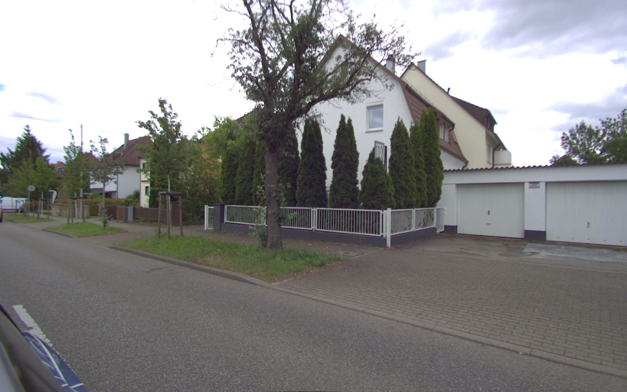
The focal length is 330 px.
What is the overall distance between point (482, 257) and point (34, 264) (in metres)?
11.1

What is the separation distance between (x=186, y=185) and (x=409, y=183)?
13331 millimetres

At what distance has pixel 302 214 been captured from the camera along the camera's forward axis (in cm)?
1166

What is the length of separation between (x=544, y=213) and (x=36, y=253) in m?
17.0

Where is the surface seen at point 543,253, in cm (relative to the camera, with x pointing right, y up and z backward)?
(665, -162, -924)

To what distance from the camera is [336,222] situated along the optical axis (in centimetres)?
1069

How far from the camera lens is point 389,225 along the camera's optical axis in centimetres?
968

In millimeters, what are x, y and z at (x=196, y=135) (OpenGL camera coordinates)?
(-6967, 3588, -20196)

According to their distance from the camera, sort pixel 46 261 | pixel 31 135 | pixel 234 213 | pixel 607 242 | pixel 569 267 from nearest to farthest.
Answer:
pixel 569 267 < pixel 46 261 < pixel 607 242 < pixel 234 213 < pixel 31 135

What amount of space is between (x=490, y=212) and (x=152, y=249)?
12.6 metres

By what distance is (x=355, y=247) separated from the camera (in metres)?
9.54

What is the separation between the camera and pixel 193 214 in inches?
769

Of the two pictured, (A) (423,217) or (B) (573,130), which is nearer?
(A) (423,217)

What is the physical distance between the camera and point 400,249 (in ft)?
29.5

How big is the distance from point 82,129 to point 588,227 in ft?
115

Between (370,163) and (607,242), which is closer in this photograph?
(370,163)

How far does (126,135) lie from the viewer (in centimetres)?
5187

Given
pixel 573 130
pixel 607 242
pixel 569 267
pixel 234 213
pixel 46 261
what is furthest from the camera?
pixel 573 130

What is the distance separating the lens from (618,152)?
2519 centimetres

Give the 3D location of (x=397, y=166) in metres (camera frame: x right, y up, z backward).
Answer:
(2.94, 0.91, -10.80)

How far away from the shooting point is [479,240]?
39.5 ft

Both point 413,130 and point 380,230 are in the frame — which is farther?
point 413,130

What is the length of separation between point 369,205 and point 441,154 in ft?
14.8
